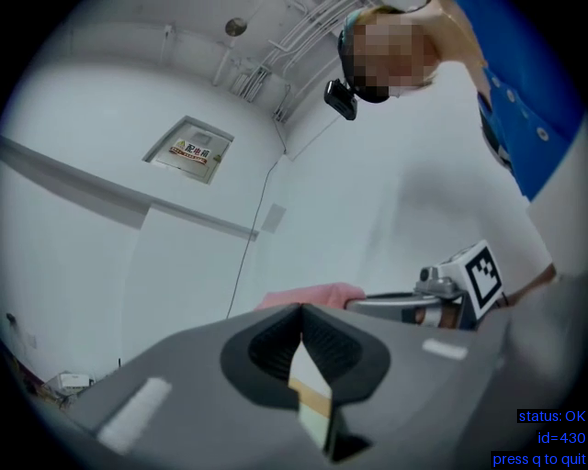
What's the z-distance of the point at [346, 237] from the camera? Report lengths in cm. ~47.6 cm
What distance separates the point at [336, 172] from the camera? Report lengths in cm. ~61.0 cm
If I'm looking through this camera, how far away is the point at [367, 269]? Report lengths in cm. ~38.1 cm
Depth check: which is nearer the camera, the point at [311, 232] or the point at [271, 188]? the point at [311, 232]
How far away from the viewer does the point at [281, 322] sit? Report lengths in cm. ~7.9 cm
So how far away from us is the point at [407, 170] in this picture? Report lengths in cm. ~34.9 cm
